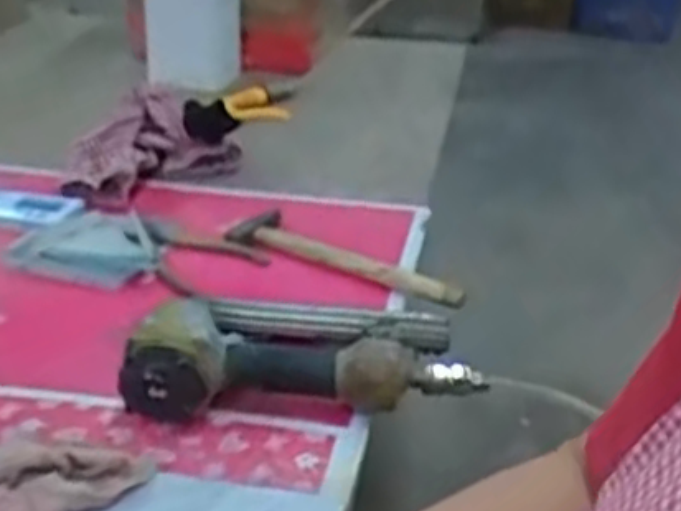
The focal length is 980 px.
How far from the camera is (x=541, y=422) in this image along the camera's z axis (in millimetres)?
1834

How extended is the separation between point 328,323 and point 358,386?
0.378 ft

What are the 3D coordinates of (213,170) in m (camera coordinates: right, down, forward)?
(-0.146, -0.098, 1.127)

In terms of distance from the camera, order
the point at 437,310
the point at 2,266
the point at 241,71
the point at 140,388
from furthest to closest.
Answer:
the point at 241,71 → the point at 2,266 → the point at 437,310 → the point at 140,388

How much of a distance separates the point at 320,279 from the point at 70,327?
0.734 ft

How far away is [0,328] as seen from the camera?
836 millimetres

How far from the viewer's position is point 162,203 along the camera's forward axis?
1.054 m

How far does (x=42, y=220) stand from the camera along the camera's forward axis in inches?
39.33

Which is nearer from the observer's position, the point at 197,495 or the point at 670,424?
the point at 670,424

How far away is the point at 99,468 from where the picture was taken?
0.618m

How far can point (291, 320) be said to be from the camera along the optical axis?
31.61 inches

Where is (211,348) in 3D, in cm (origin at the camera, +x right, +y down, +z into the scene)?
(-9.0, 6.5, 68.7)

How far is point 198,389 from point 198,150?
49.1cm

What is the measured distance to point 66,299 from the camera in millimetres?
872

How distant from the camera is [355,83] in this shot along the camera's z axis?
4.723 ft

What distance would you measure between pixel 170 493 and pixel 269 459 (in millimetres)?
76

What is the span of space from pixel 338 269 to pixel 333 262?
0.052 ft

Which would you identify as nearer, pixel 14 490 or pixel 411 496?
pixel 14 490

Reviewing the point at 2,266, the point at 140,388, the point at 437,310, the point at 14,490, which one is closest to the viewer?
the point at 14,490

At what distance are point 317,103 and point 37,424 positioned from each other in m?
0.788

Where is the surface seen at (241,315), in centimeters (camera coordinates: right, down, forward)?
(-7.9, 4.8, 78.4)

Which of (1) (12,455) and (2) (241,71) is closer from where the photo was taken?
(1) (12,455)

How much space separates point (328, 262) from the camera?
92.3 cm
